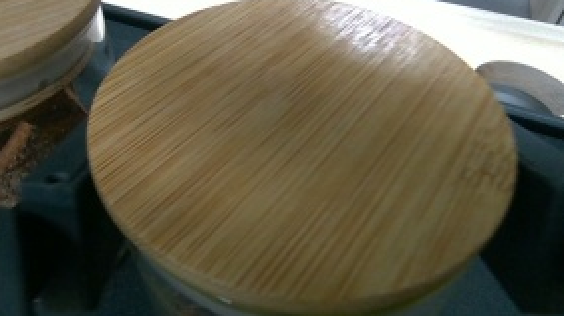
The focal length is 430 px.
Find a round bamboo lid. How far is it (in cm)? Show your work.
Location: (302, 144)
Opposite edges: (90, 158), (515, 158)
Size in the image = 515 - 90 = 425 px
Actual size: about 5.5 cm
Distance = focal length * actual size / size in the image = 430 * 5.5 / 425 = 5.6 cm
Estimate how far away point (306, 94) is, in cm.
6.3
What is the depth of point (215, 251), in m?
0.046
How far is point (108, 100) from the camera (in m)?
0.062
